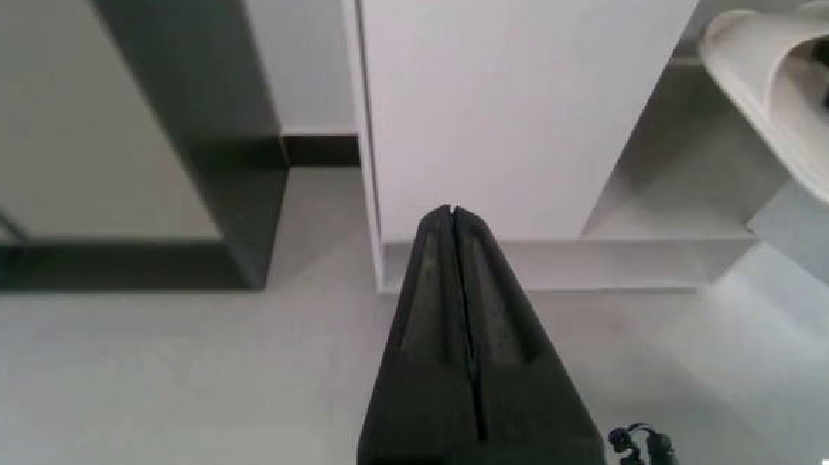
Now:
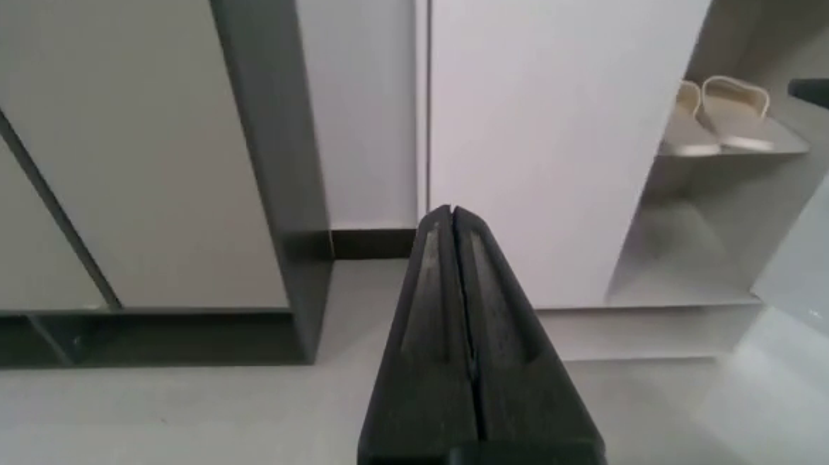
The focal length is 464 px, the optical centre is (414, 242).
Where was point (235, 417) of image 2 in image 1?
[179, 349]
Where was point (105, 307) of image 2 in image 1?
[5, 238]
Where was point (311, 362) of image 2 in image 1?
[260, 288]
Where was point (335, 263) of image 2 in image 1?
[290, 171]
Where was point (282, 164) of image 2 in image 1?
[190, 70]
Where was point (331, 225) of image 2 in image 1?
[282, 130]
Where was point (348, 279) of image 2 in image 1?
[305, 189]
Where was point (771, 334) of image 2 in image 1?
[758, 261]
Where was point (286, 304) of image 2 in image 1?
[217, 235]
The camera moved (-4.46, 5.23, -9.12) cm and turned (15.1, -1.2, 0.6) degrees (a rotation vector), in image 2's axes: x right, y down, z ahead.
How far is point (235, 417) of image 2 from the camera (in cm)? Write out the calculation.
Same point in image 1: (179, 349)
Lens distortion: small
With the camera's turn undone = (179, 349) rotated by (-15.1, 1.2, -0.6) degrees = (169, 490)
Shift in y = 490 - 417 = 73 px
Pixels from centre = 490 - 242 = 248 px
Depth = (focal length * move down - pixels from centre * move ahead) / shift = (464 * 5.23 - 248 * (-9.12)) / 73 = (2426.72 - (-2261.76)) / 73 = 4688.48 / 73 = 64.2 cm
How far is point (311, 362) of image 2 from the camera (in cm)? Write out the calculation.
Same point in image 1: (260, 288)
Lens distortion: small
With the camera's turn undone = (260, 288) rotated by (-15.1, 1.2, -0.6) degrees = (262, 419)
Shift in y = 419 - 362 = 57 px
Pixels from centre = 419 - 242 = 177 px
Depth = (focal length * move down - pixels from centre * move ahead) / shift = (464 * 5.23 - 177 * (-9.12)) / 57 = (2426.72 - (-1614.24)) / 57 = 4040.96 / 57 = 70.9 cm
